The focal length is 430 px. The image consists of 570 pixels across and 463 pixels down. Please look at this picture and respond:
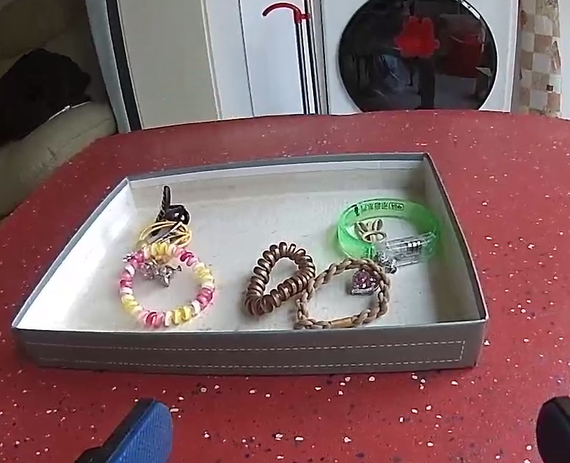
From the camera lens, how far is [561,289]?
0.809 feet

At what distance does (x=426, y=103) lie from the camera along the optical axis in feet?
4.23

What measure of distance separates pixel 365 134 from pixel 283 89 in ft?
3.18

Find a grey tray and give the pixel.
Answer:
(252, 352)

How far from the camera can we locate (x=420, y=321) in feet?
0.79

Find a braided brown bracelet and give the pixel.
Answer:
[351, 302]

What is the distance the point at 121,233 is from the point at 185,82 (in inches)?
34.24

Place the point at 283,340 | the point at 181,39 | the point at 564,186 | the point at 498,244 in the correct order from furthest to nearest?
the point at 181,39, the point at 564,186, the point at 498,244, the point at 283,340

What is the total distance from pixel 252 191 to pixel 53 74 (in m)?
1.29

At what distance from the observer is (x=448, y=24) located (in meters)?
1.13

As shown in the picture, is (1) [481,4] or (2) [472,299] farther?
(1) [481,4]

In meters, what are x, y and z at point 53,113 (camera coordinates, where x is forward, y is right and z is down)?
(1.202, -0.741, -0.385)

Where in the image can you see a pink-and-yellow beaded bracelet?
(168, 292)

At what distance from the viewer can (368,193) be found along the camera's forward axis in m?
0.38

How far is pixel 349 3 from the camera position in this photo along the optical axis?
117.8 cm

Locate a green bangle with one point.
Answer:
[386,222]

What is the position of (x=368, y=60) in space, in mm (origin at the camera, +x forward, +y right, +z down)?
(1262, 242, -539)

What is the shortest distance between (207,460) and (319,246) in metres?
0.18

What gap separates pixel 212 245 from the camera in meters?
0.34

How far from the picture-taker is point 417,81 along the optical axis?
49.51 inches

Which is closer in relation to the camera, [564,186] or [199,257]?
[199,257]

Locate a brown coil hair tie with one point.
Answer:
[277, 281]
